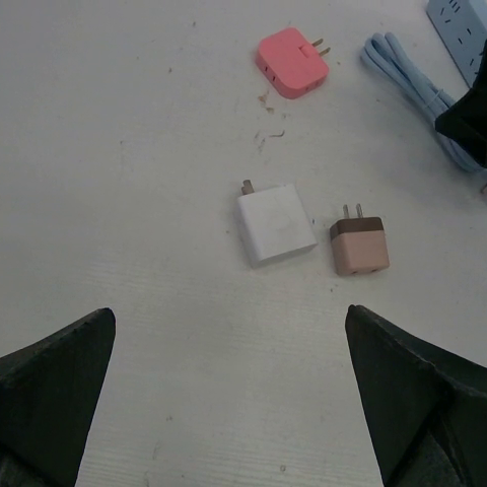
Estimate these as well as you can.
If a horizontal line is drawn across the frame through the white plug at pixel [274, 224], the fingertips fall below it.
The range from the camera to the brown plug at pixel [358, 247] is 32.5 centimeters.
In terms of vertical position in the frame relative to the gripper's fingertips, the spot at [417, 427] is further down.
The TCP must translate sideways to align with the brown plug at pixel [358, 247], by 9.6 centimeters right.
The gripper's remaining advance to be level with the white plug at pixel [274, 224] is 14.2 centimeters.
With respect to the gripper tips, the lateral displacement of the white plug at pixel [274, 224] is 2.6 centimeters right.
